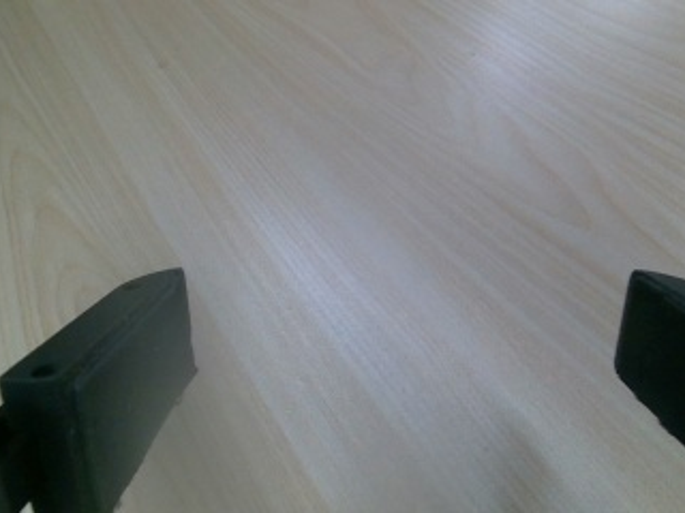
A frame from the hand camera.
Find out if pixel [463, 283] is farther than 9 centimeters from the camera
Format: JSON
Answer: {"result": true}
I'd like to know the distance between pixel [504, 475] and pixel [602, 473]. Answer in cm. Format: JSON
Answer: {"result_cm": 3}
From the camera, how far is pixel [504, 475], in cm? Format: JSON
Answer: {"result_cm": 13}
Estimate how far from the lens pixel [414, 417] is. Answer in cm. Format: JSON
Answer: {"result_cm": 14}
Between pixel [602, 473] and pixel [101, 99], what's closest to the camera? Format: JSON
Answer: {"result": "pixel [602, 473]"}
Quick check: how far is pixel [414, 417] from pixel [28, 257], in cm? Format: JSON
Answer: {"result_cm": 16}
